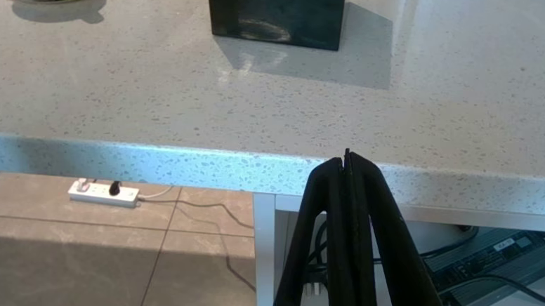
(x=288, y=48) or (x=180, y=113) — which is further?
(x=288, y=48)

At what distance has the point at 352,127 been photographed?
0.334 meters

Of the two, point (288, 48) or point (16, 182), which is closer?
point (288, 48)

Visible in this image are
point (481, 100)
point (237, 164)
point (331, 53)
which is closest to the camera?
point (237, 164)

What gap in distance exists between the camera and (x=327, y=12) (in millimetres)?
400

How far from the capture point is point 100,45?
42.9cm

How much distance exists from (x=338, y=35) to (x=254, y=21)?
7.7 cm

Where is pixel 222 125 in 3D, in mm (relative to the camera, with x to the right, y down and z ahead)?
(-35, -19, 338)

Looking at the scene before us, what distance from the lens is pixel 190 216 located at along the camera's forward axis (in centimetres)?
126.0

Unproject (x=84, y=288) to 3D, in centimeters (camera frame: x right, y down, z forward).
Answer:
(-45.3, 33.1, 110.9)

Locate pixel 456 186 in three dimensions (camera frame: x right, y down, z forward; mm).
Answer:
(127, 23, 300)

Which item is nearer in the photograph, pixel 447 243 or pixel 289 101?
pixel 289 101

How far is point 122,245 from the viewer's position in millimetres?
1198

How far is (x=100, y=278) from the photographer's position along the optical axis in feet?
3.706

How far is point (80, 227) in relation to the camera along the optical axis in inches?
49.05

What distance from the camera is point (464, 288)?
1.767ft

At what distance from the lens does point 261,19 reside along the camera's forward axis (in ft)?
1.380

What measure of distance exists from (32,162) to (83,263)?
92.2cm

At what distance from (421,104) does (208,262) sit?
0.897m

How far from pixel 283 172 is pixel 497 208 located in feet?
0.507

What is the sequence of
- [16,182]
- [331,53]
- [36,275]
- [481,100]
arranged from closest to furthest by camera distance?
[481,100], [331,53], [36,275], [16,182]

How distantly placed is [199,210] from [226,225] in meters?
0.096

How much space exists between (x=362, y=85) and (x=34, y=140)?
249mm
